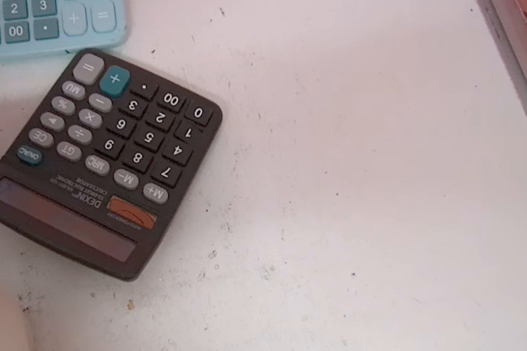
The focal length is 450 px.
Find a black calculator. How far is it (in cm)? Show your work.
Location: (85, 186)
Edge pixels: (29, 122), (181, 201)
Apparent size = sqrt((181 - 29)^2 + (201 - 122)^2) = 171 px
True size: about 11.8 cm
Depth = focal length * true size / apparent size = 450 * 11.8 / 171 = 31.1 cm
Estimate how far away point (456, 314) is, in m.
0.30
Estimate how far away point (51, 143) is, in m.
0.30
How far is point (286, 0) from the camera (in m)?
0.36
